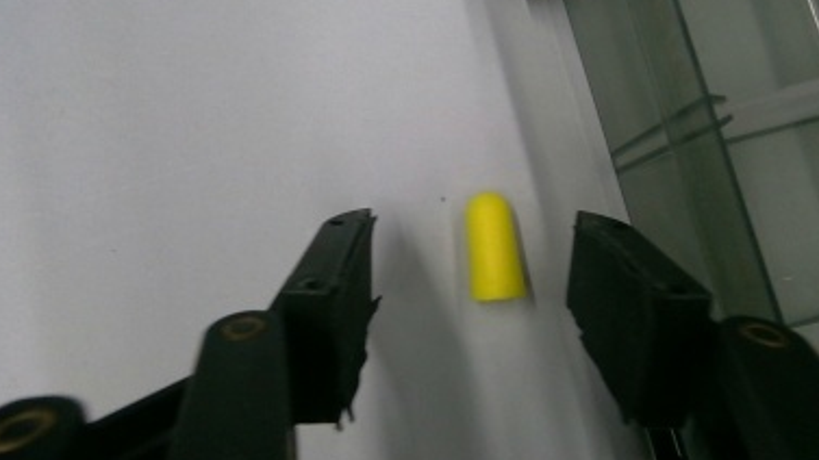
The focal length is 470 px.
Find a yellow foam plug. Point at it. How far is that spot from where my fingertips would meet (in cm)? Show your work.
Where the fingertips would meet: pixel (462, 237), depth ~ 11.2 cm
Yellow foam plug: pixel (498, 276), depth ~ 10.2 cm
Forward = object depth - fingertip depth = 10.2 - 11.2 = -1.0 cm
Right of the fingertips ~ 0.7 cm
Down from the fingertips ~ 0.8 cm
Distance = sqrt(forward**2 + right**2 + down**2) = sqrt((-1.0)**2 + 0.7**2 + 0.8**2) = 1.5 cm
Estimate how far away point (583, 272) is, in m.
0.08
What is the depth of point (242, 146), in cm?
11.6
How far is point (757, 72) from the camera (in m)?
0.12
